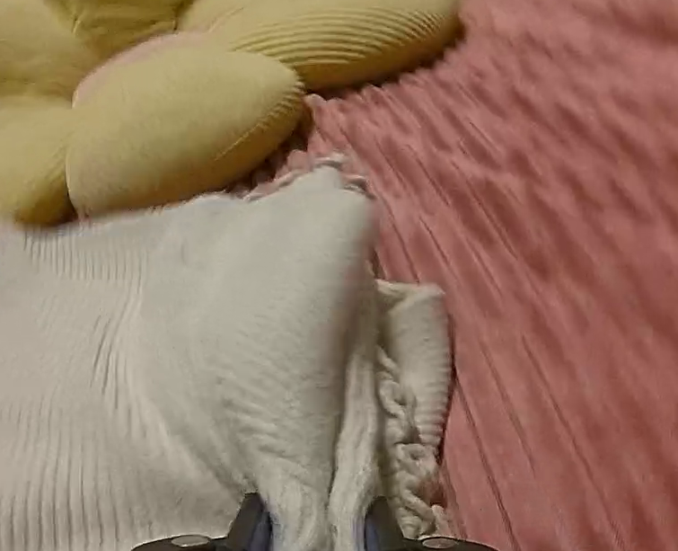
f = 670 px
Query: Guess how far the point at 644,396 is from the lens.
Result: 174 mm.
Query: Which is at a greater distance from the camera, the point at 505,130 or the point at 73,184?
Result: The point at 73,184.
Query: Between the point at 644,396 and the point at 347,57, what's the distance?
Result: 304 mm.
